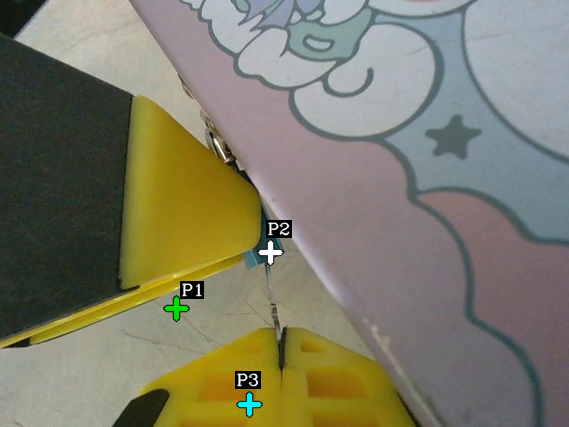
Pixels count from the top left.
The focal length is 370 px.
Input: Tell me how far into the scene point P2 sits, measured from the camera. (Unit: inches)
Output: Around 3.6 in.
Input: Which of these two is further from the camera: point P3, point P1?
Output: Point P1.
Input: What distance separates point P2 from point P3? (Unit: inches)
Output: Around 1.5 in.
